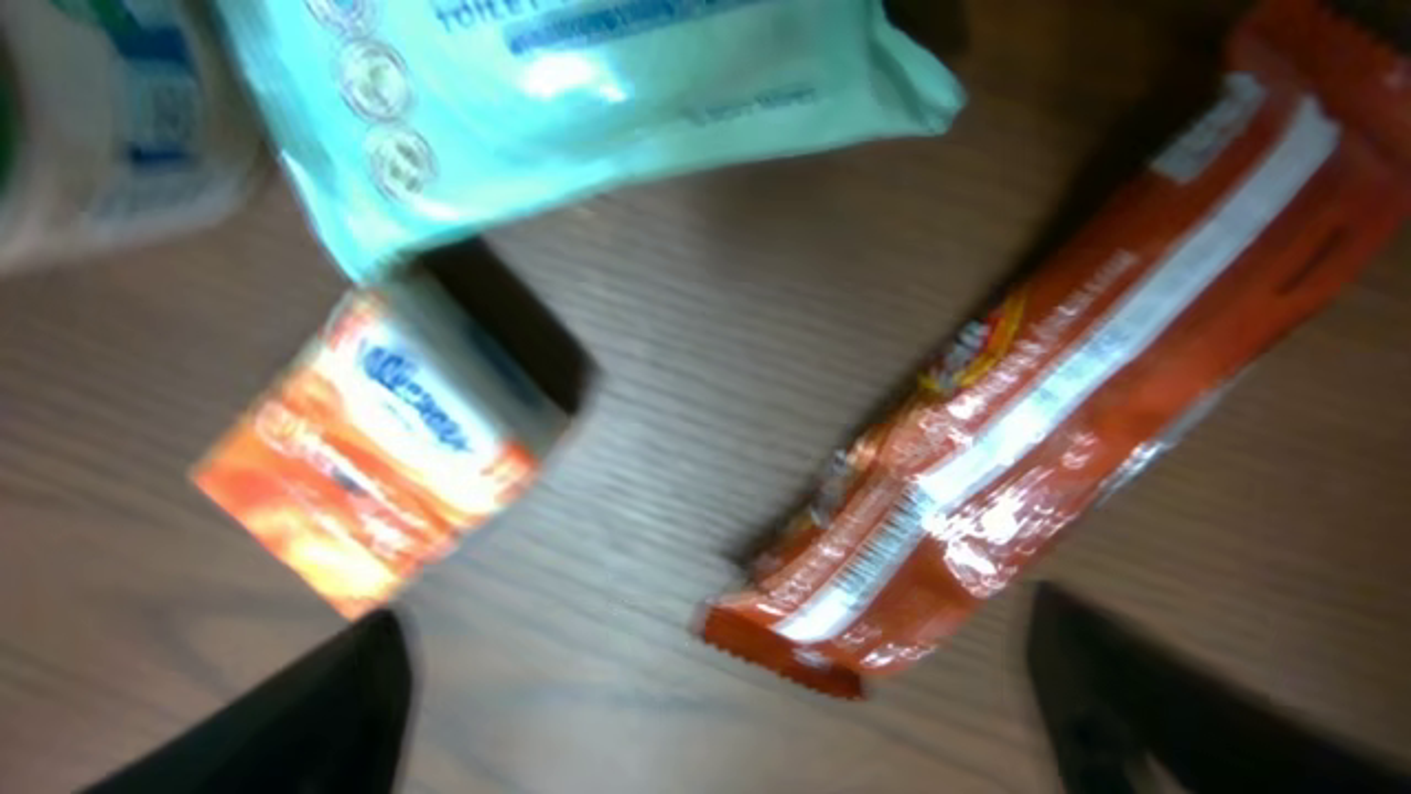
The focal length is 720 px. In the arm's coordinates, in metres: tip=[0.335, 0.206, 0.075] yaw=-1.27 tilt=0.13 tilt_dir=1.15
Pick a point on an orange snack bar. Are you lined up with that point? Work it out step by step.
Orange snack bar: at (1231, 239)
Going straight down, the gripper lands at: (736, 420)
Gap right in the picture ≈ 0.088 m
Gap up in the picture ≈ 0.049 m
Picture right, in the arm's axes = (cos(yaw), sin(yaw)) = (cos(-1.27), sin(-1.27)) = (0.296, -0.955)
Picture up, in the arm's axes = (-sin(yaw), cos(yaw)) = (0.955, 0.296)
Move = gap right · picture right + gap up · picture up = 0.088 · (0.296, -0.955) + 0.049 · (0.955, 0.296) = (0.073, -0.070) m
Target = tip + move = (0.335, 0.206) + (0.073, -0.070) = (0.408, 0.136) m
Length of the move = √(0.073² + (-0.070)²) = 0.101 m
Lined up (within 0.02 m)? 0.101 ≥ 0.02, so no
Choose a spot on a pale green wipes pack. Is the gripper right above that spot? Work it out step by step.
Pale green wipes pack: at (464, 111)
Going straight down, the gripper lands at: (736, 420)
Gap right in the picture ≈ -0.048 m
Gap up in the picture ≈ 0.069 m
Picture right, in the arm's axes = (cos(yaw), sin(yaw)) = (cos(-1.27), sin(-1.27)) = (0.296, -0.955)
Picture up, in the arm's axes = (-sin(yaw), cos(yaw)) = (0.955, 0.296)
Move = gap right · picture right + gap up · picture up = -0.048 · (0.296, -0.955) + 0.069 · (0.955, 0.296) = (0.052, 0.066) m
Target = tip + move = (0.335, 0.206) + (0.052, 0.066) = (0.387, 0.272) m
Length of the move = √(0.052² + 0.066²) = 0.084 m
Lined up (within 0.02 m)? 0.084 ≥ 0.02, so no
